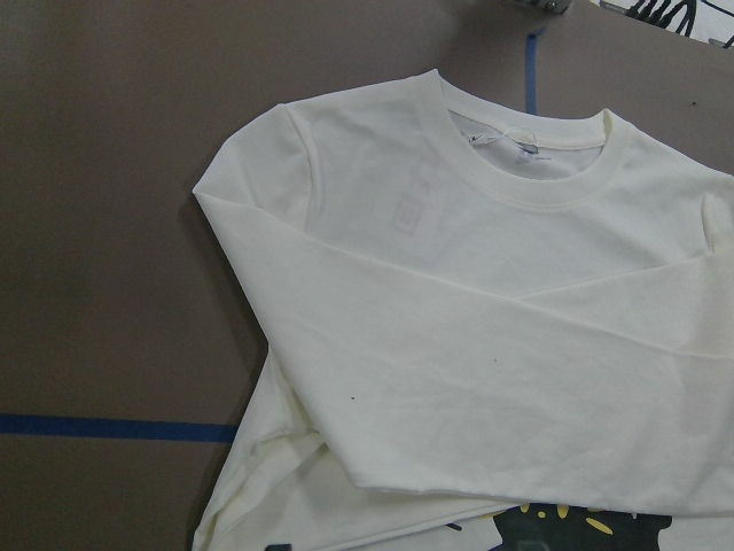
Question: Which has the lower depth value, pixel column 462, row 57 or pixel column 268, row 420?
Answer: Pixel column 268, row 420.

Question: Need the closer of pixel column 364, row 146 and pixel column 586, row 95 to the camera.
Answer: Pixel column 364, row 146.

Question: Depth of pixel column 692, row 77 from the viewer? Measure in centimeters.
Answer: 52.2 centimeters.

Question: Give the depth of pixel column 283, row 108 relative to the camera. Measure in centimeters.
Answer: 37.4 centimeters.

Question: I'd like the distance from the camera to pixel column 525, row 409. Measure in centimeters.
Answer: 37.4 centimeters.

